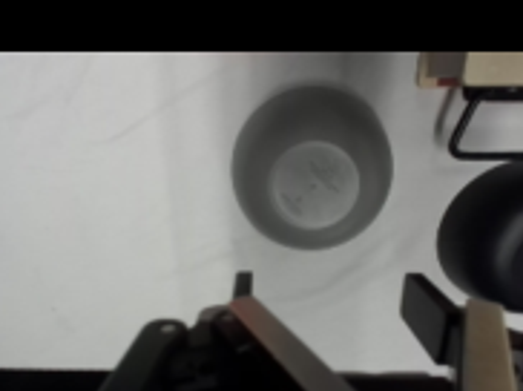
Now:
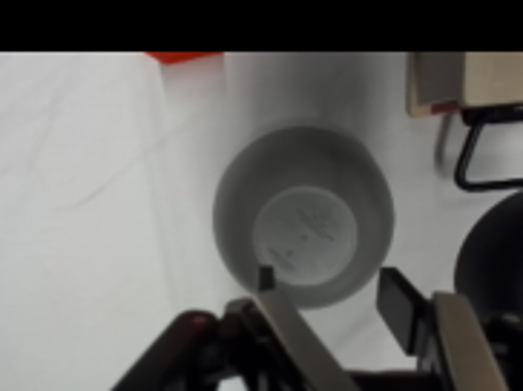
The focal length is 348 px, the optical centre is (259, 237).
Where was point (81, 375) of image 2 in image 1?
[105, 293]
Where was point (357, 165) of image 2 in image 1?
[365, 127]
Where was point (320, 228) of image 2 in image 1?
[327, 180]
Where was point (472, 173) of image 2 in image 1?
[465, 143]
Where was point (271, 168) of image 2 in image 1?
[290, 123]
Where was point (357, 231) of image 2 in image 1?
[359, 186]
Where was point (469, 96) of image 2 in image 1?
[468, 76]
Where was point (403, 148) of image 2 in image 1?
[408, 115]
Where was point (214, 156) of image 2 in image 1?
[237, 107]
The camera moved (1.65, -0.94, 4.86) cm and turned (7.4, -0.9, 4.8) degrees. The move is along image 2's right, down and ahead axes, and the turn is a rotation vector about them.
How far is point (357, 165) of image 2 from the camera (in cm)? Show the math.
In image 1: (365, 127)
Lens distortion: small
With the camera's turn undone = (365, 127) rotated by (-7.4, 0.9, -4.8) degrees = (360, 166)
Shift in x = 360 - 357 = 3 px, too small to triangulate
Estimated depth ~ 30.0 cm
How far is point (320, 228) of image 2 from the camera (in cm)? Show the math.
In image 1: (327, 180)
Lens distortion: small
With the camera's turn undone = (327, 180) rotated by (-7.4, 0.9, -4.8) degrees = (329, 220)
Shift in x = 329 - 320 = 9 px, too small to triangulate
Estimated depth ~ 28.0 cm
